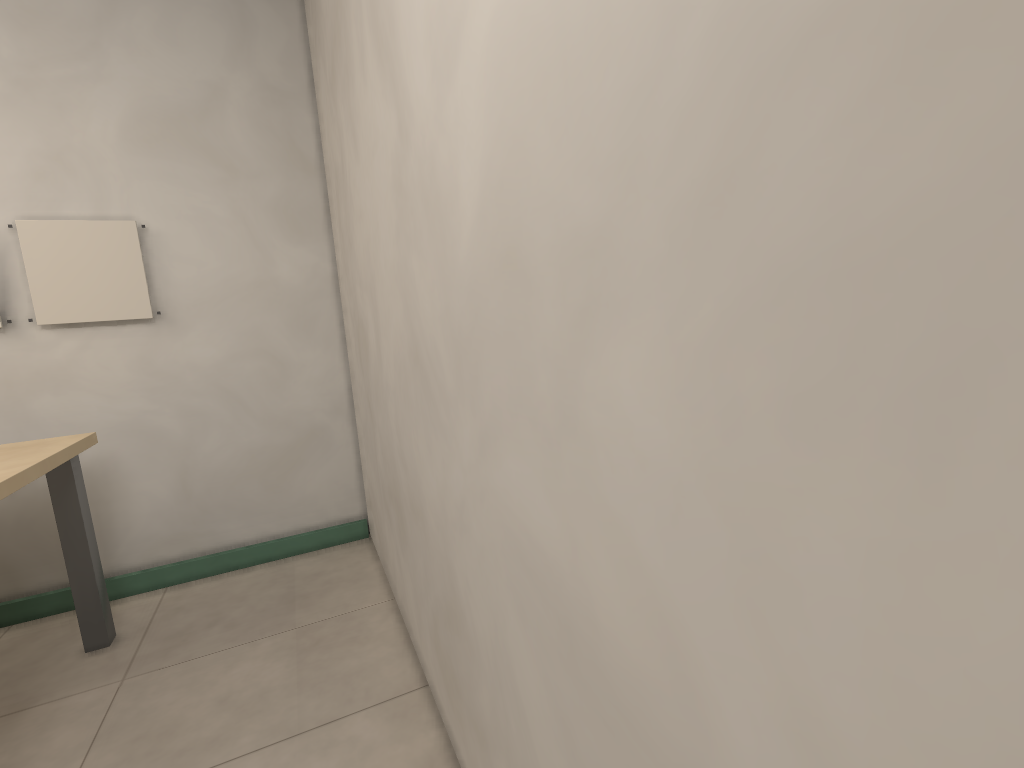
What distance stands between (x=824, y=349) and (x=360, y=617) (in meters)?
1.89

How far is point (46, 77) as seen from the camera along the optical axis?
1.79 metres

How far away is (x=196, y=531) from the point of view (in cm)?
214.0

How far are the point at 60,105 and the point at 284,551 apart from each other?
196.5 cm

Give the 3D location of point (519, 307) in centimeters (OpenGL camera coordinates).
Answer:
(0.8, 8.5, -54.1)

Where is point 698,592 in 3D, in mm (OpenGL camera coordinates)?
(129, -144, -338)

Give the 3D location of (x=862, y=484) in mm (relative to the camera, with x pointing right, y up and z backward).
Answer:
(164, -47, -228)

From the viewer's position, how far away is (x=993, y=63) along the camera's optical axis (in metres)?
0.17

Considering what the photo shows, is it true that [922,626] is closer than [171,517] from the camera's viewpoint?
Yes

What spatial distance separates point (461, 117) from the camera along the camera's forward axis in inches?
24.62

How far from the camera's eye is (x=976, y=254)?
18.0cm

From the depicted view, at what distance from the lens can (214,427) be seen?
2.13 metres

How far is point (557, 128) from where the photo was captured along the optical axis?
425mm

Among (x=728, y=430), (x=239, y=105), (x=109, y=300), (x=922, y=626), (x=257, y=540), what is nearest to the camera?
(x=922, y=626)

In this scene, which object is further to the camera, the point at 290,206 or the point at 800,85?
the point at 290,206

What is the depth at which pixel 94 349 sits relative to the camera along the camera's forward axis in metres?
1.93

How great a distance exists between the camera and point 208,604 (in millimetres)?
1922

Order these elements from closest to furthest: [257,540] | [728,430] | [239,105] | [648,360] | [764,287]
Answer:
[764,287] → [728,430] → [648,360] → [239,105] → [257,540]

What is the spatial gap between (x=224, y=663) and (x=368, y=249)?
54.89 inches

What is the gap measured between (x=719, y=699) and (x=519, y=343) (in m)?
0.37

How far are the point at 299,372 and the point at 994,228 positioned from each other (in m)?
2.37

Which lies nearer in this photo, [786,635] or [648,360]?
[786,635]

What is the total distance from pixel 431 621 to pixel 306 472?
1.31 meters
